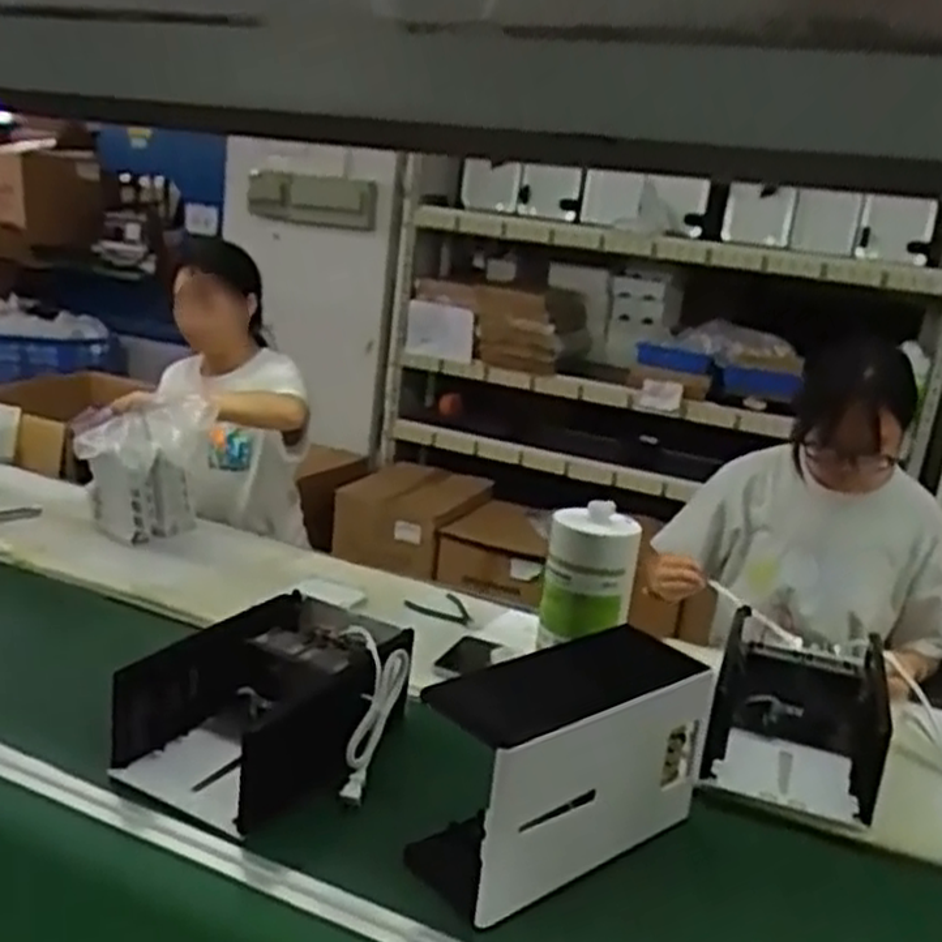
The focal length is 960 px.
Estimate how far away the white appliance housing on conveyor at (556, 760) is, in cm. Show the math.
Opposite edges: (403, 853), (714, 682)
True span ≈ 39.9 cm
Span in pixels = √((714 - 403)² + (853 - 682)²) = 355 px
Depth = focal length × true span / span in pixels = 960 × 39.9 / 355 = 107.9 cm
